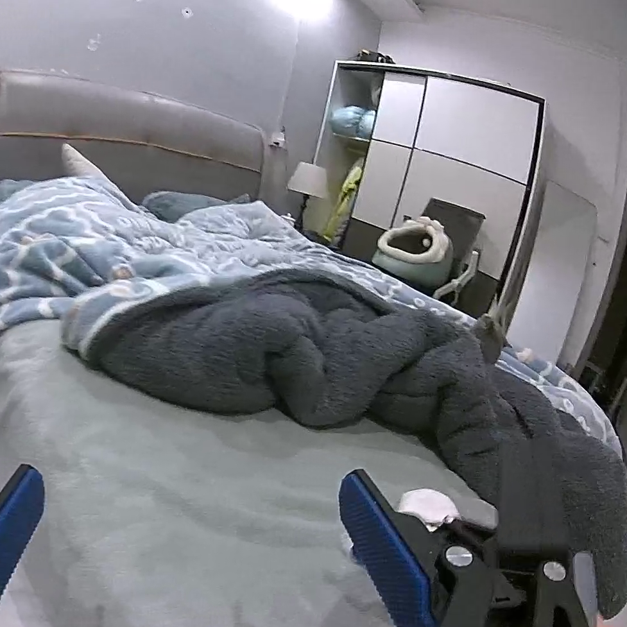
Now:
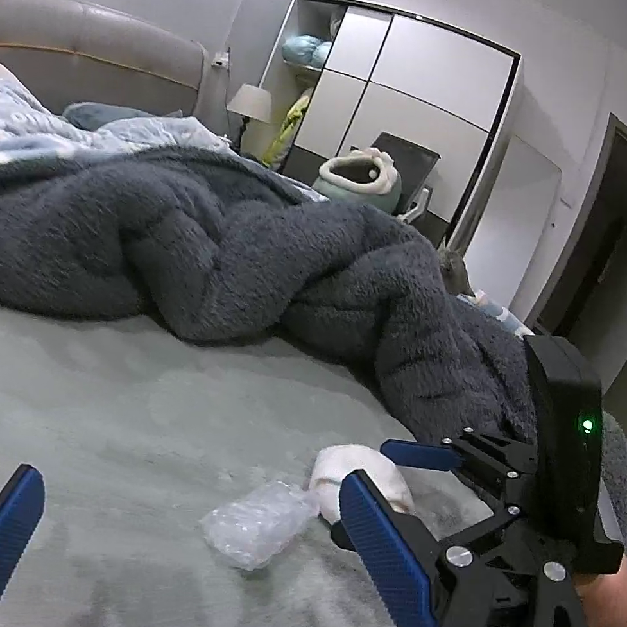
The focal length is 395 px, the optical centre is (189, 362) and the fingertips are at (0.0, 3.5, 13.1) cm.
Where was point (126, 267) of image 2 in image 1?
[266, 376]
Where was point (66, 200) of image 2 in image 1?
[229, 333]
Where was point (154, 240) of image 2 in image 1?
[288, 359]
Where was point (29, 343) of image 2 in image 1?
[206, 433]
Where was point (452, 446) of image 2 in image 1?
[493, 487]
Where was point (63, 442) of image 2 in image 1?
[249, 498]
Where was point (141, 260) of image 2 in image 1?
[277, 371]
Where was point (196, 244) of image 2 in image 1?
[313, 358]
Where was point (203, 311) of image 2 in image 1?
[319, 405]
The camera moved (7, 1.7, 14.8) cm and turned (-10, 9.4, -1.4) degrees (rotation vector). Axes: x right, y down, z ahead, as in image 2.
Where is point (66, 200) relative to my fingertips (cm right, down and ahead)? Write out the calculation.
In image 1: (229, 333)
Lens distortion: too large to triangulate
Estimated depth ≈ 27.5 cm
Right of the camera ≈ -9.4 cm
Down from the camera ≈ -12.4 cm
Offset = (right, down, depth) - fingertips = (-9.4, -12.4, 27.5) - (0.0, 3.5, 13.1) = (-9.4, -15.9, 14.4) cm
Is that point where the fingertips would close? no
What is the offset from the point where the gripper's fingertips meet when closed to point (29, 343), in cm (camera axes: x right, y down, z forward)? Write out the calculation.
In image 1: (206, 433)
Lens distortion: too large to triangulate
Estimated depth ≈ 28.6 cm
Right of the camera ≈ -12.2 cm
Down from the camera ≈ -1.5 cm
Offset = (right, down, depth) - fingertips = (-12.2, -1.5, 28.6) - (0.0, 3.5, 13.1) = (-12.2, -5.0, 15.5) cm
Is that point where the fingertips would close? no
